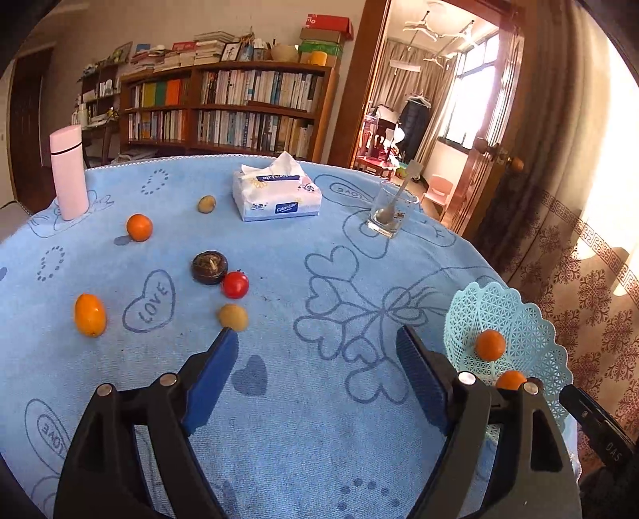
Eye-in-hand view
I'm trying to tell which is farther from the camera, point (x=336, y=98) or point (x=287, y=334).
=> point (x=336, y=98)
Does point (x=179, y=290) or point (x=425, y=73) sit farther from the camera?
=> point (x=425, y=73)
Please verify whether the lens is less than 200cm from point (x=431, y=103).
=> no
Depth of point (x=135, y=199) from the viewer? A rough figure will do.
=> 33cm
